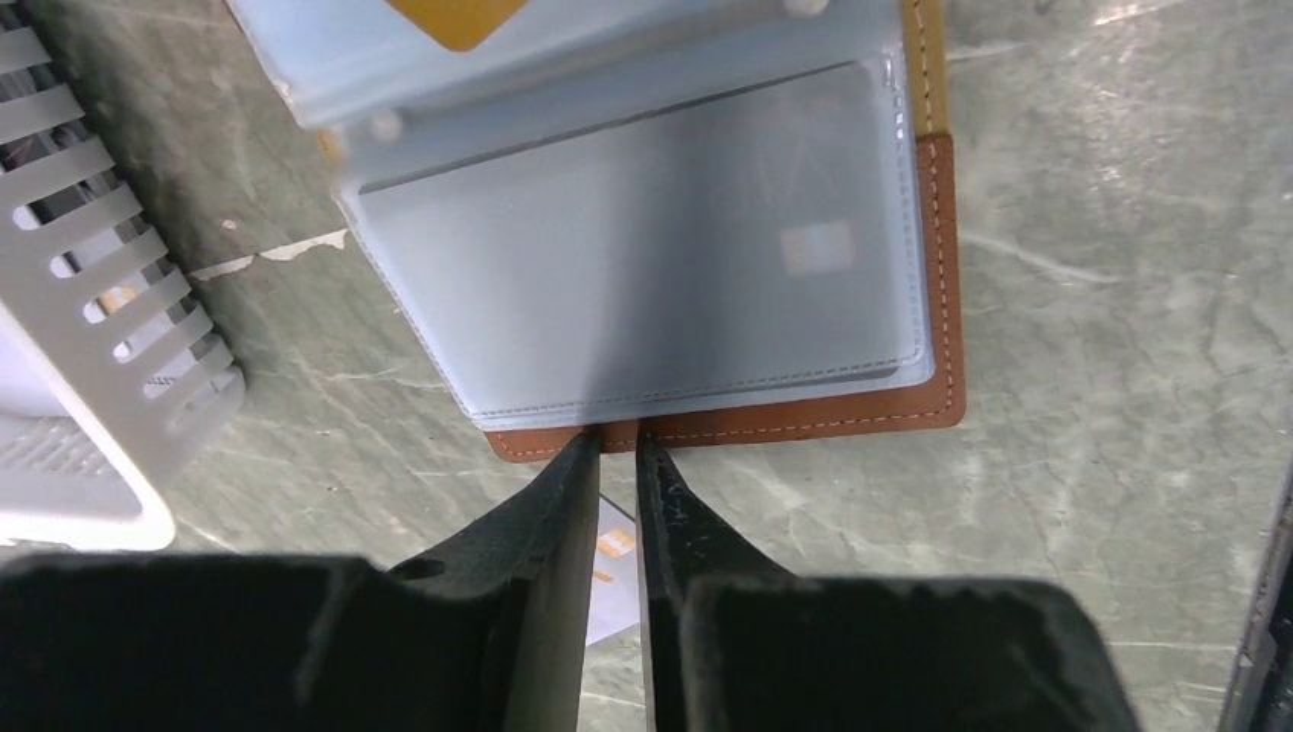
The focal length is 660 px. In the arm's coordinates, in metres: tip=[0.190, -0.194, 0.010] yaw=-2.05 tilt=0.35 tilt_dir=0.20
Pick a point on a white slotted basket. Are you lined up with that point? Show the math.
White slotted basket: at (110, 334)
Spot straight below the gripper: (622, 436)
Gap right in the image ≈ -0.096 m
Gap up in the image ≈ 0.031 m
Image right, in the arm's axes = (cos(yaw), sin(yaw)) = (cos(-2.05), sin(-2.05)) = (-0.461, -0.887)
Image up, in the arm's axes = (-sin(yaw), cos(yaw)) = (0.887, -0.461)
Move = gap right · image right + gap up · image up = -0.096 · (-0.461, -0.887) + 0.031 · (0.887, -0.461) = (0.072, 0.071) m
New position = tip + move = (0.190, -0.194) + (0.072, 0.071) = (0.262, -0.123) m
Length of the move = √(0.072² + 0.071²) = 0.101 m
Lined up (within 0.02 m)? 0.101 ≥ 0.02, so no
